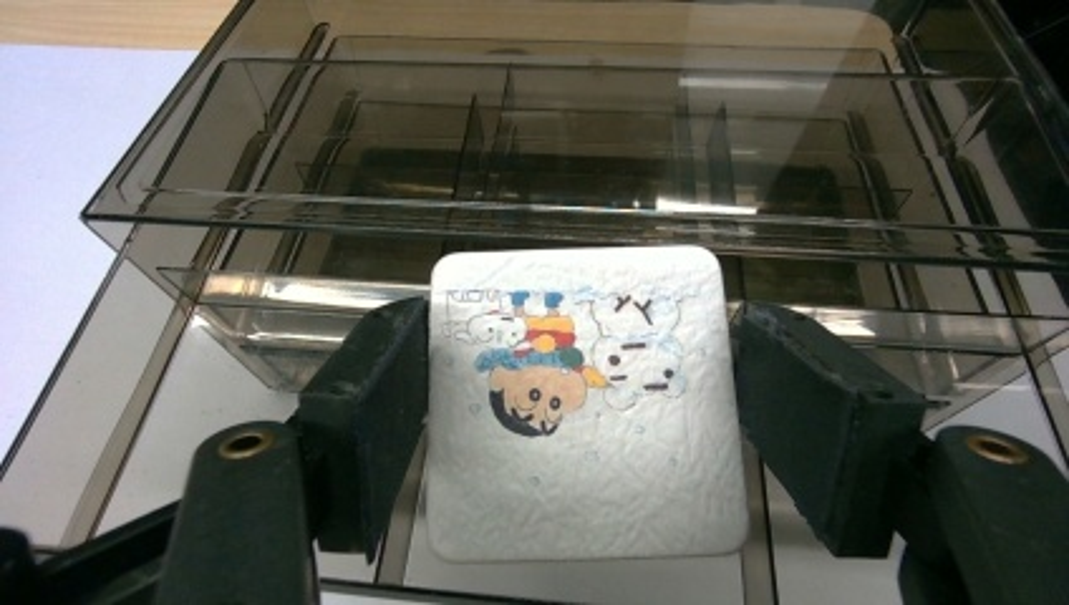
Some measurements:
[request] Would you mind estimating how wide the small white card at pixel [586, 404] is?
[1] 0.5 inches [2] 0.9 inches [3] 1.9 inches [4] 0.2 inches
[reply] 3
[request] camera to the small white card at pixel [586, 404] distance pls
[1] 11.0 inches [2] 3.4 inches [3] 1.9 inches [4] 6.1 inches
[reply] 2
